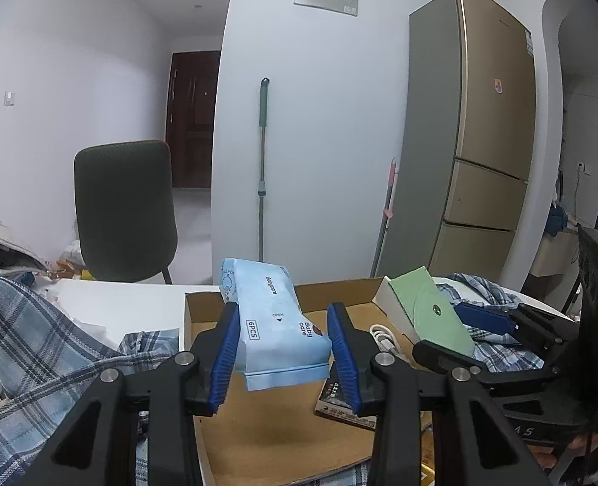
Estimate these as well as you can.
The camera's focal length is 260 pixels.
(1) Point to a shallow cardboard box, then give the depth in m.
Solution: (269,435), 0.154 metres
(2) Give the depth of the light blue Babycare wipes pack relative to the camera.
Solution: 0.124 metres
(3) between the spot at (355,102) and the spot at (138,158) which is further from camera
Solution: the spot at (355,102)
(4) The dark chair and the spot at (238,104): which of them is farther from the lens?
Solution: the spot at (238,104)
(5) How far off is the spot at (431,328) from whoever took this picture?
Solution: 0.166 metres
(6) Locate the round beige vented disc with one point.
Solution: I don't see any round beige vented disc in this image.
